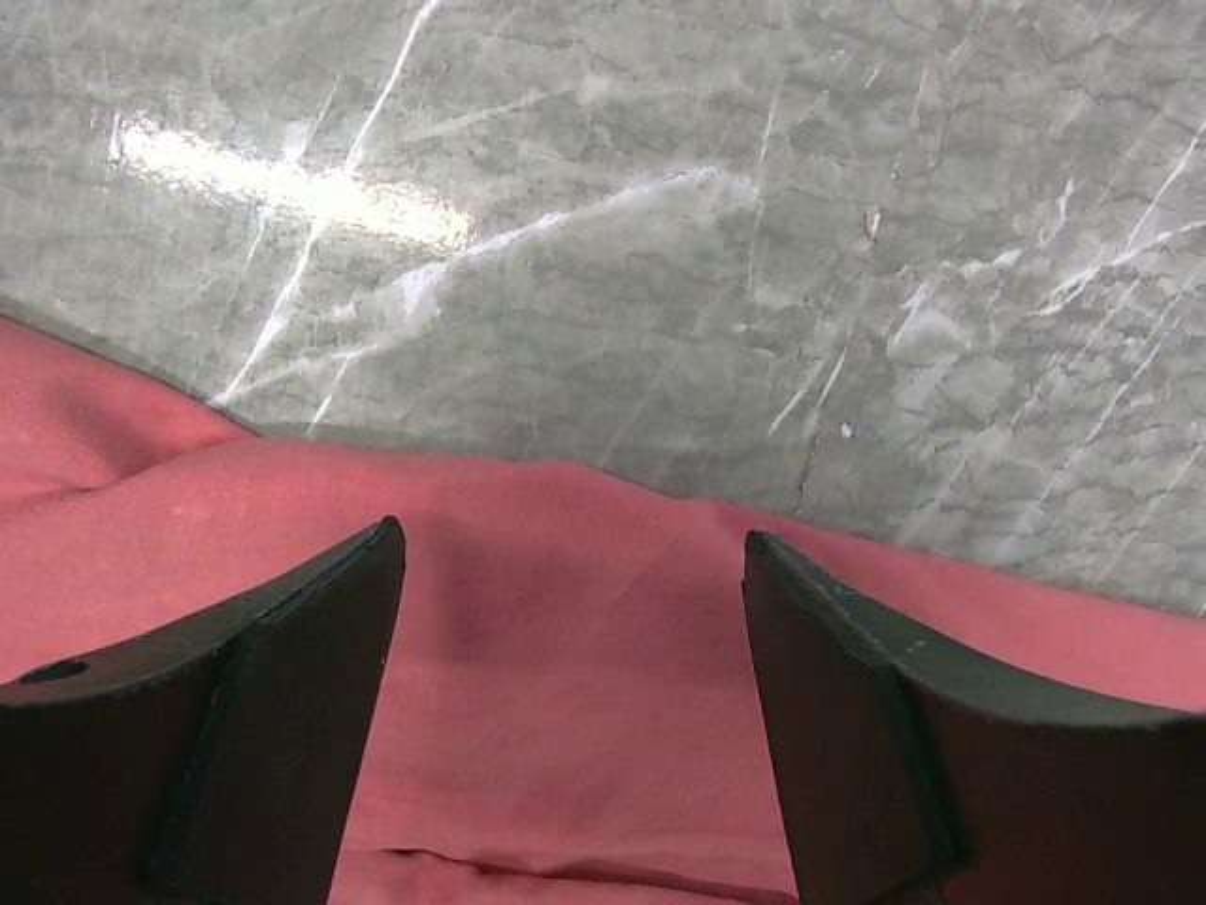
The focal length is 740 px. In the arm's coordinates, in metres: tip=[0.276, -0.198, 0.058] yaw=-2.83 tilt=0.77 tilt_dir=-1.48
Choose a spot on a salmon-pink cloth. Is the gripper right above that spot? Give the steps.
Salmon-pink cloth: pixel (568, 745)
Going straight down, the gripper lands at: (550, 510)
Error right in the picture ≈ 0.005 m
Error up in the picture ≈ -0.065 m
Picture right, in the arm's axes = (cos(yaw), sin(yaw)) = (cos(-2.83), sin(-2.83)) = (-0.952, -0.307)
Picture up, in the arm's axes = (-sin(yaw), cos(yaw)) = (0.307, -0.952)
Move = error right × picture right + error up × picture up = 0.005 × (-0.952, -0.307) + (-0.065) × (0.307, -0.952) = (-0.025, 0.060) m
Goal = tip + move = (0.276, -0.198) + (-0.025, 0.060) = (0.251, -0.138) m
Length of the move = √((-0.025)² + 0.060²) = 0.065 m
Lined up (within 0.02 m)? 0.065 ≥ 0.02, so no
